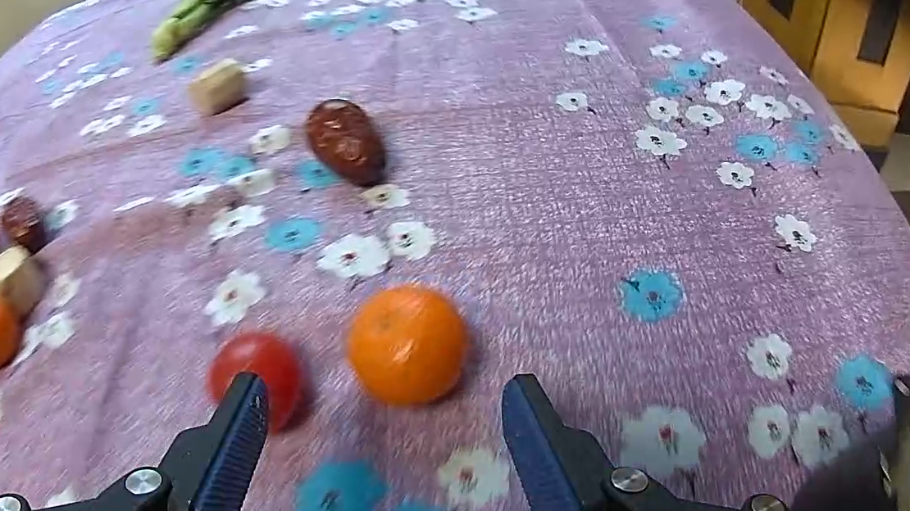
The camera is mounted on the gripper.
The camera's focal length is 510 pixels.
To swap the small orange near <408, 333> and the tomato near <253, 352>, which way should someone at the camera slide the small orange near <408, 333>, left or right?
[A] right
[B] left
=> B
From the point of view of a person staring straight into this camera, is the tomato near <253, 352> toward their left or right?
[A] left
[B] right
=> B
